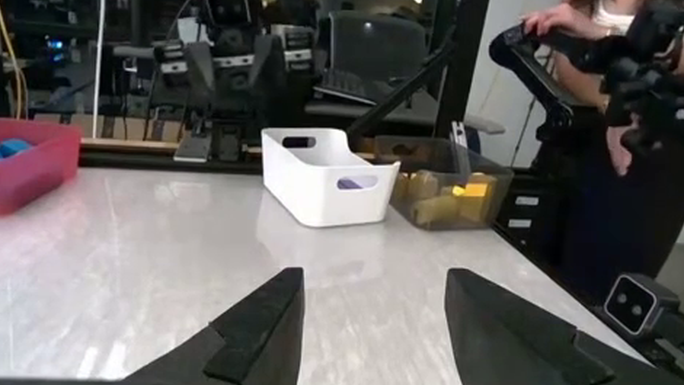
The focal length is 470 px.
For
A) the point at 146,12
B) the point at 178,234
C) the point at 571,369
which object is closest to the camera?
the point at 571,369

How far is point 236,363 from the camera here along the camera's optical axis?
6.1 cm

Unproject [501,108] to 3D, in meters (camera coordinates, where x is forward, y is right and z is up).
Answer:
(3.531, 1.167, 0.618)

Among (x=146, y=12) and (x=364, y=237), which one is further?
(x=146, y=12)

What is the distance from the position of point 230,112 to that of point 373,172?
275mm

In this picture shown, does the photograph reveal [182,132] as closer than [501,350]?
No

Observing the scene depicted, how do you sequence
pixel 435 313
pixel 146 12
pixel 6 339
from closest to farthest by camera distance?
pixel 6 339, pixel 435 313, pixel 146 12

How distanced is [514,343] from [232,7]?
53.2cm

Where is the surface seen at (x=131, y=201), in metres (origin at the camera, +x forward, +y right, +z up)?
(0.599, -0.273, -0.011)

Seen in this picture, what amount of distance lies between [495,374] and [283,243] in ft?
1.554

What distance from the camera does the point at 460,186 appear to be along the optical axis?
2.089ft

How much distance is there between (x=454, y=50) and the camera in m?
0.803

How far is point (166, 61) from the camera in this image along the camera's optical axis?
1.801 ft

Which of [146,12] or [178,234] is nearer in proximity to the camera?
[178,234]

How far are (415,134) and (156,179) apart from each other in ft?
1.796

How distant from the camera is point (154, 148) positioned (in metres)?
0.759

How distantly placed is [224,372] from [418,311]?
396 mm

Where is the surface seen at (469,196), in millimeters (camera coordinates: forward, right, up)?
(647, 172, -6)

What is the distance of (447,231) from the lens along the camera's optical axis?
640 millimetres

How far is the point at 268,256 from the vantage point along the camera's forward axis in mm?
506

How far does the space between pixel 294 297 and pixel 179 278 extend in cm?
38.5

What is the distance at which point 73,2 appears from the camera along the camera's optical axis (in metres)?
2.848

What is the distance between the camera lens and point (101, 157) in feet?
2.351
